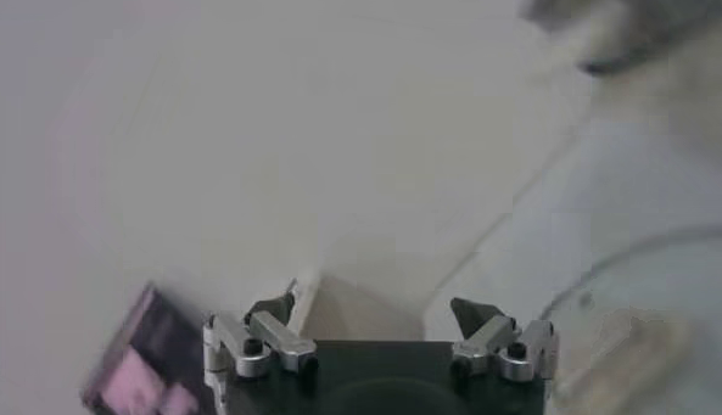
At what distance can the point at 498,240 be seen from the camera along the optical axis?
25.32 inches

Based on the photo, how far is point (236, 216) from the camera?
0.732 meters

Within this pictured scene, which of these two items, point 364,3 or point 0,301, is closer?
point 364,3

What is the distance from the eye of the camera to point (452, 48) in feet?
2.041

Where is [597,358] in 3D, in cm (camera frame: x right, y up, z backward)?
(18.7, -11.9, -31.6)

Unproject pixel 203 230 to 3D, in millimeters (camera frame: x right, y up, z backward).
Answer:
(-294, -43, -747)

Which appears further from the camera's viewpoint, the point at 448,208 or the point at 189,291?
the point at 189,291

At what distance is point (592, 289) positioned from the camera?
40.6cm

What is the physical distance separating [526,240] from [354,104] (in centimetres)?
33.9

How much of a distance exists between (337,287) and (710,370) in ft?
1.812

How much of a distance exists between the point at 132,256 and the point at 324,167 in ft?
1.403

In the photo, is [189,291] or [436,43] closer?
[436,43]

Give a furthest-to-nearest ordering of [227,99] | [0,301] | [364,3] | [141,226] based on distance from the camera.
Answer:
[0,301]
[141,226]
[227,99]
[364,3]

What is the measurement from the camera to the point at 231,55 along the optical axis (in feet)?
2.158

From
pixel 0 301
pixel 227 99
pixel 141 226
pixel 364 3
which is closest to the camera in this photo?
pixel 364 3

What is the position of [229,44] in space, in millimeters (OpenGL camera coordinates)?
(-217, 268, -654)

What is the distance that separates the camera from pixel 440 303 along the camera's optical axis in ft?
2.281

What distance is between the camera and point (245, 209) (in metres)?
0.727

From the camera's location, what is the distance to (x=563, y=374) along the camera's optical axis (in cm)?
37.8

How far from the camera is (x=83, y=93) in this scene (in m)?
0.700

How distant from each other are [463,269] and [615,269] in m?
0.310

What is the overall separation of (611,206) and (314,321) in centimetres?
53.5

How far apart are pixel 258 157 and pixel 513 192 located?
1.439 feet
